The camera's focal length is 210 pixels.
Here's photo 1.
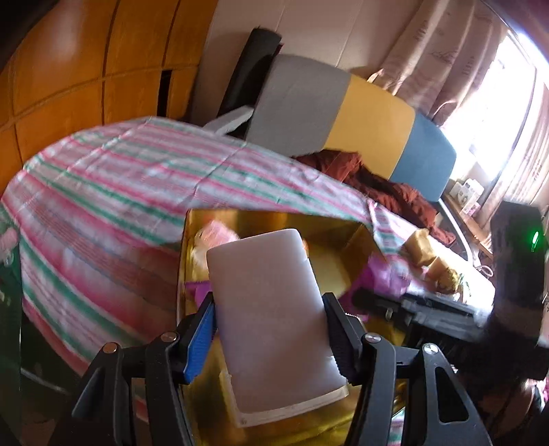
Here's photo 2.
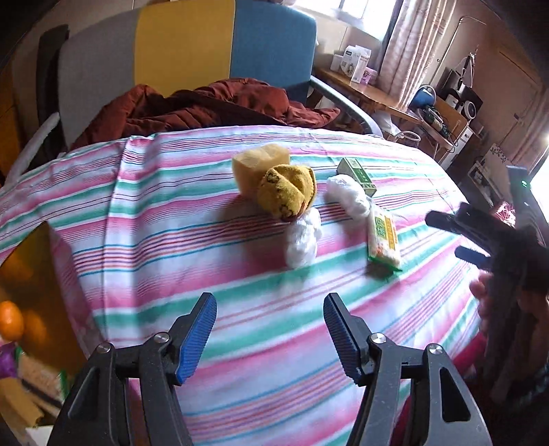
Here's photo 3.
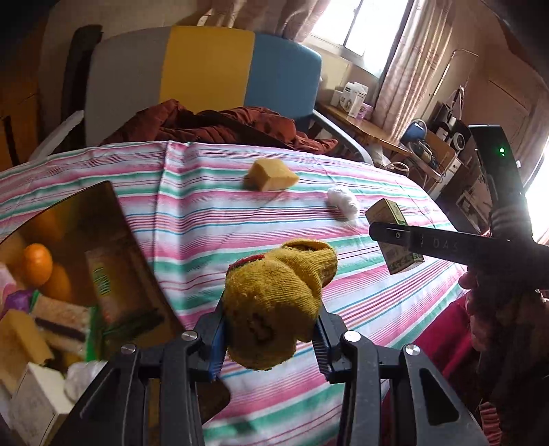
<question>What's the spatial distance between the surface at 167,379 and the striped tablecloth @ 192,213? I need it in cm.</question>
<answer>about 25.3 cm</answer>
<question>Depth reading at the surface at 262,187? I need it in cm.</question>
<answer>about 34.2 cm</answer>
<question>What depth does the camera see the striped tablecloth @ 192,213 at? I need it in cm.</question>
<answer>about 27.9 cm</answer>
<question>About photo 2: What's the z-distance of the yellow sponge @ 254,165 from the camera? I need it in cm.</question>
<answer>about 21.8 cm</answer>
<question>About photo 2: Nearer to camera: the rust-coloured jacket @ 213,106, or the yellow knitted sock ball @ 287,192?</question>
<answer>the yellow knitted sock ball</answer>
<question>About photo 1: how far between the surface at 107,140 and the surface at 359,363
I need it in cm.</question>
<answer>about 65.7 cm</answer>
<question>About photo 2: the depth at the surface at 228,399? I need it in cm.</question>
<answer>about 13.6 cm</answer>
